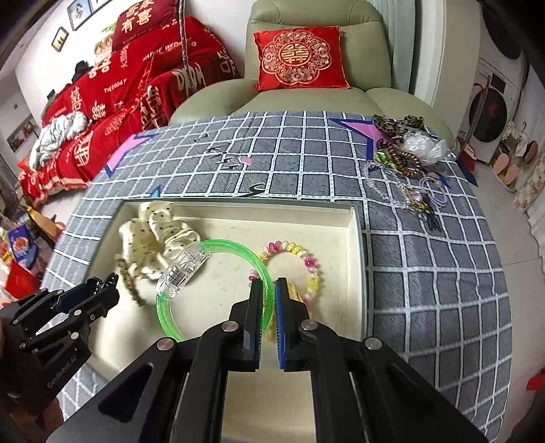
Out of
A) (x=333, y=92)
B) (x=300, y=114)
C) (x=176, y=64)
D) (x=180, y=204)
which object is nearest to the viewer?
(x=180, y=204)

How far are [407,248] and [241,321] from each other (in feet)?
0.637

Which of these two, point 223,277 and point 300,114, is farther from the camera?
point 300,114

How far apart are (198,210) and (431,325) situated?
27.7 centimetres

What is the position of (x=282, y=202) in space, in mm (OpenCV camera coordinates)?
(15, -29, 201)

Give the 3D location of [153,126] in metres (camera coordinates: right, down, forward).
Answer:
(-0.528, -0.494, 0.783)

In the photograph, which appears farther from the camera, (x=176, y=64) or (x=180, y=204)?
(x=176, y=64)

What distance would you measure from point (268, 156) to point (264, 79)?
0.732 m

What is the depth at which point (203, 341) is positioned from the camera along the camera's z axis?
2.46 inches

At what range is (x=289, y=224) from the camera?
8.71 inches

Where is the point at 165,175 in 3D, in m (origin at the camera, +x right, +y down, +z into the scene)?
(-0.168, -0.094, 0.307)

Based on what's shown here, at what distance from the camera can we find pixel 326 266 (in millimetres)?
191

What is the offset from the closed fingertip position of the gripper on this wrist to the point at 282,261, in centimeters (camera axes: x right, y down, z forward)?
(1.4, -0.9, 6.9)

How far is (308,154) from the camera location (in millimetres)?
288

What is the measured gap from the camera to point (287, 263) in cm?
19.6

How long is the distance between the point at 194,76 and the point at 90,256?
39.45 inches

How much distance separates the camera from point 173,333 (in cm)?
11.6

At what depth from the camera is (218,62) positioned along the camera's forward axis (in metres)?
1.026

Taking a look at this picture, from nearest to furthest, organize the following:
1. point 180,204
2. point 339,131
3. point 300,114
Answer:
point 180,204, point 339,131, point 300,114

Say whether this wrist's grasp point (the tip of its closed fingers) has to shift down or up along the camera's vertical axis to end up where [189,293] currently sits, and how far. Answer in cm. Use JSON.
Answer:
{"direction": "down", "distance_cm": 2.2}

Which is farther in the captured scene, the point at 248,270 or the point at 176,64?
the point at 176,64

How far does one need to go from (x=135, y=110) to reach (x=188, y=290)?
1.156m

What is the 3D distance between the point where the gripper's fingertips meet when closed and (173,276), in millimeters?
64

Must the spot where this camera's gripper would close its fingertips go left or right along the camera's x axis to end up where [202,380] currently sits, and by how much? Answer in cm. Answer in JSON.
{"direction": "left", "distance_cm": 1.9}

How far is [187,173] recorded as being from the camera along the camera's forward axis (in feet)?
0.985

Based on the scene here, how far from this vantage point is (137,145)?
1.335 feet

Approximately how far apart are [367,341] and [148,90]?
1024mm
